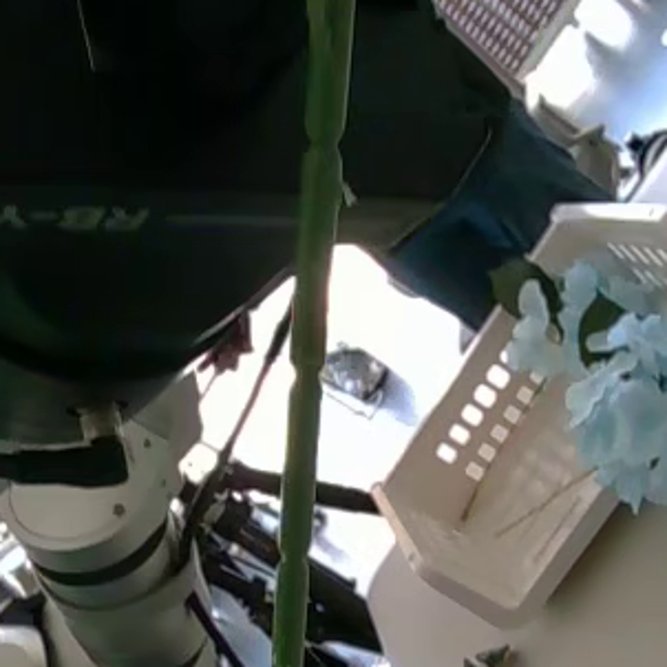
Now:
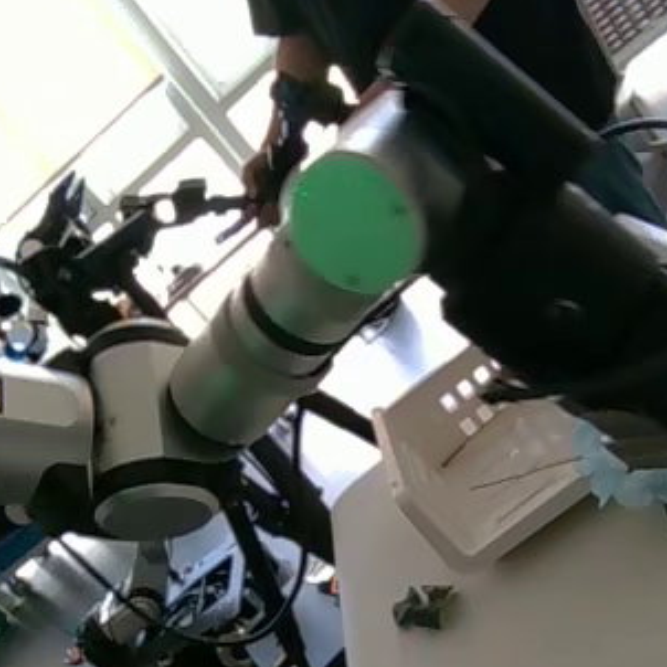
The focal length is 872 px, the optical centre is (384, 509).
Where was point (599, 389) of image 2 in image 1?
moved
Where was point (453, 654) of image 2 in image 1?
out of view
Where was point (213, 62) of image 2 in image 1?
hidden
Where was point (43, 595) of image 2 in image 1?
out of view
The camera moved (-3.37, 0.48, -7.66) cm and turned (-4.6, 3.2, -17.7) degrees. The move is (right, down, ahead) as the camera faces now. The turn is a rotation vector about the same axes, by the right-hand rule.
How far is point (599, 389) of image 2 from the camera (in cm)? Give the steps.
In image 1: it moved, so can't triangulate
Depth ≈ 39.1 cm
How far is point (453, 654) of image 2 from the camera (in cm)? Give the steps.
In image 1: out of view, so can't triangulate
Depth ≈ 80.5 cm
